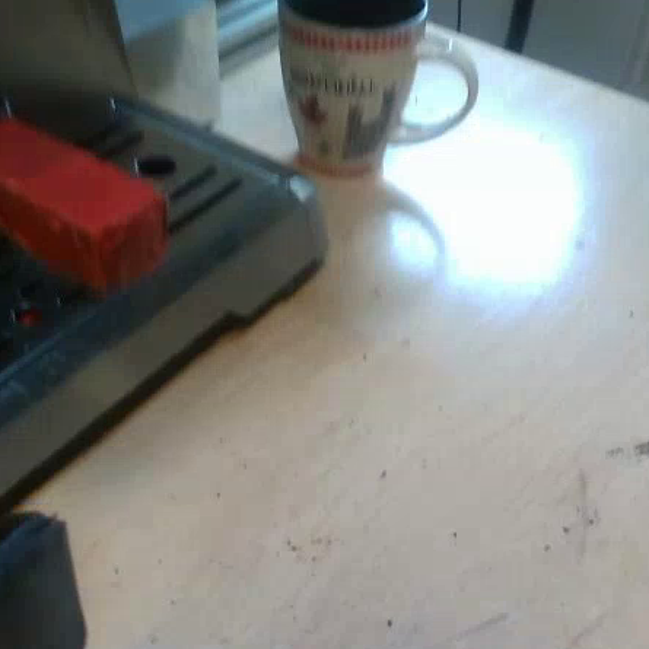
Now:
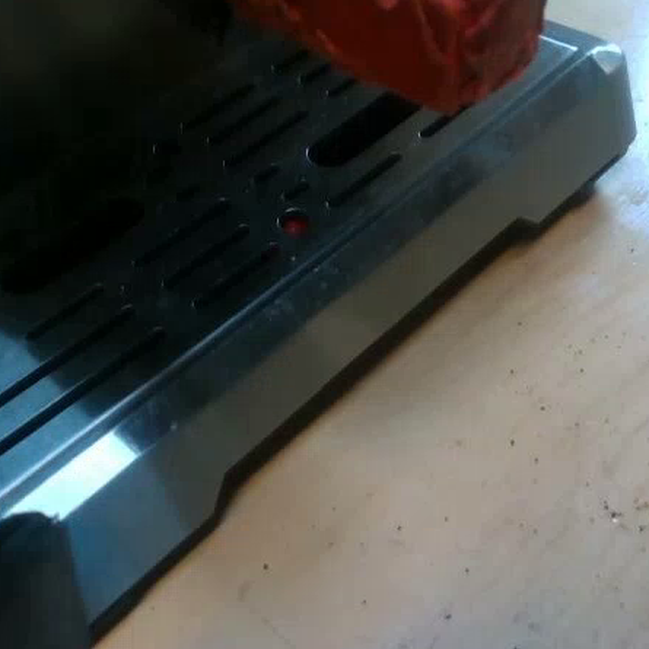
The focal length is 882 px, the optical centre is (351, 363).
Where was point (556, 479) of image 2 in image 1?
[251, 523]
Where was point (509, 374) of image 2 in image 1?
[220, 438]
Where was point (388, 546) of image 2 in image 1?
[108, 587]
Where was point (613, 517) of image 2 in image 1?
[293, 550]
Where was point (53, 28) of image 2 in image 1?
out of view
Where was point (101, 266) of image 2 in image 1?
out of view
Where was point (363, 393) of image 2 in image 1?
[94, 458]
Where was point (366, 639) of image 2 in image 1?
out of view
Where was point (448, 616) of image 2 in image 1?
[154, 639]
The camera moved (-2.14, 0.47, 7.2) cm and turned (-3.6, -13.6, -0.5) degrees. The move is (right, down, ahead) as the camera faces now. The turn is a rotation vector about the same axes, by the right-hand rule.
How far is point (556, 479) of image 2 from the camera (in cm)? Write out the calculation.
Same point in image 1: (251, 523)
Lens distortion: small
Without the rotation = (251, 523) rotated by (3.6, 13.6, 0.5) degrees = (460, 466)
Disparity in x = 460 - 556 = -96 px
Pixels from centre = 460 - 351 = 109 px
Depth = (focal length · move right - pixels from centre · move ahead) / disparity = (882 · (-2.14) - 109 · 7.2) / (-96) = (-1887.48 - 784.8) / (-96) = -2672.28 / (-96) = 27.8 cm
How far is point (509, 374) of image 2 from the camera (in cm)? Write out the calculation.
Same point in image 1: (220, 438)
Lens distortion: small
Without the rotation = (220, 438) rotated by (3.6, 13.6, 0.5) degrees = (430, 382)
Disparity in x = 430 - 509 = -79 px
Pixels from centre = 430 - 351 = 79 px
Depth = (focal length · move right - pixels from centre · move ahead) / disparity = (882 · (-2.14) - 79 · 7.2) / (-79) = (-1887.48 - 568.8) / (-79) = -2456.28 / (-79) = 31.1 cm
